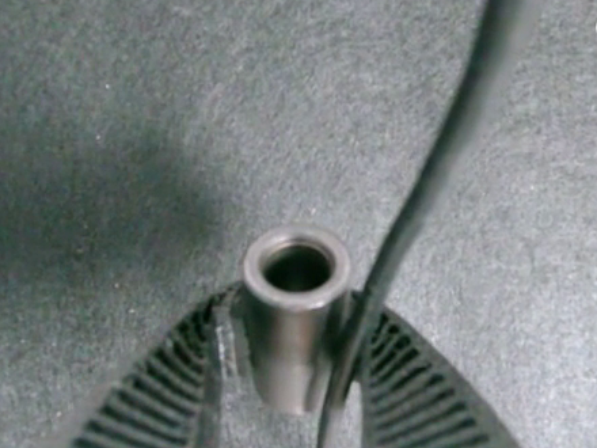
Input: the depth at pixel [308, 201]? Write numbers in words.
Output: seven inches
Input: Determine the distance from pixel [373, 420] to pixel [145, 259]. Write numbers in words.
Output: four inches
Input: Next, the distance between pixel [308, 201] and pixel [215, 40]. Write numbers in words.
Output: two inches
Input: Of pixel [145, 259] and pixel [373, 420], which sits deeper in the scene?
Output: pixel [145, 259]
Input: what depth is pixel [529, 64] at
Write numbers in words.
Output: seven inches
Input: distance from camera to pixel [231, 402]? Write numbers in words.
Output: seven inches
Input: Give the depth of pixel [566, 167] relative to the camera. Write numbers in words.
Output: seven inches
